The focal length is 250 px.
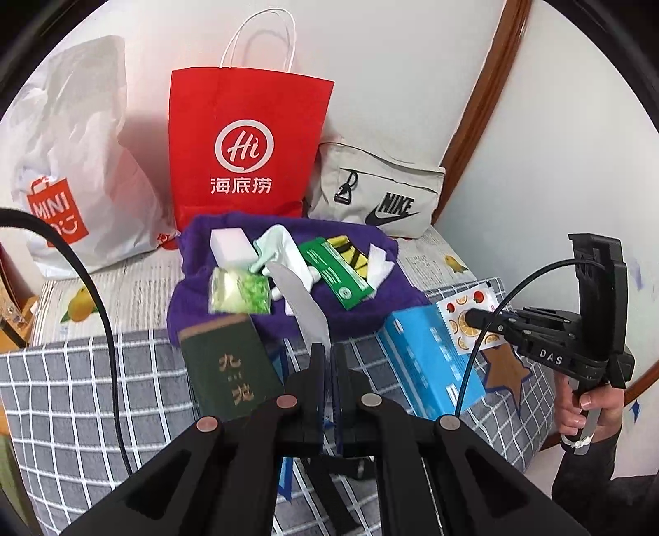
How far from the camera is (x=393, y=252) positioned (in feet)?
1.452

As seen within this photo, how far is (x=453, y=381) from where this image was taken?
261 mm

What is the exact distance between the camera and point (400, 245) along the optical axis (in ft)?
1.746

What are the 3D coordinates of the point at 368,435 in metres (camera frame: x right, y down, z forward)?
(0.014, 0.046, 0.068)

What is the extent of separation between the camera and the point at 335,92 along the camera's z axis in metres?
0.401

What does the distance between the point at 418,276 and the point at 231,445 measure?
474 mm

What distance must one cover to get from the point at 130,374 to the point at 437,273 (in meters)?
0.557

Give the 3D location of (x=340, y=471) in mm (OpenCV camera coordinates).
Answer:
(16, 194, 212)

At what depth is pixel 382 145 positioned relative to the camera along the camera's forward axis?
0.470 m

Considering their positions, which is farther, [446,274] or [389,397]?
[446,274]

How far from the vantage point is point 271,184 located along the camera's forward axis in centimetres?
37.1

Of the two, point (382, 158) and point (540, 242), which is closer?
point (382, 158)

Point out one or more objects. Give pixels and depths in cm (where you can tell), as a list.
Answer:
- white block (231, 245): 33.1 cm
- green packet (334, 272): 36.5 cm
- light green pouch (239, 291): 28.5 cm
- dark green booklet (231, 367): 20.6 cm
- grey checked blanket (82, 392)
- grey foil packet (303, 301): 14.3 cm

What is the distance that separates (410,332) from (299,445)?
259mm

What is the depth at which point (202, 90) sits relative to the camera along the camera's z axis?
22.2 centimetres

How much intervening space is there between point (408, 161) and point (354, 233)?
0.221m

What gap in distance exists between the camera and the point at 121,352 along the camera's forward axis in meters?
0.210

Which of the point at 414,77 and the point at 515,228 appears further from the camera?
the point at 515,228
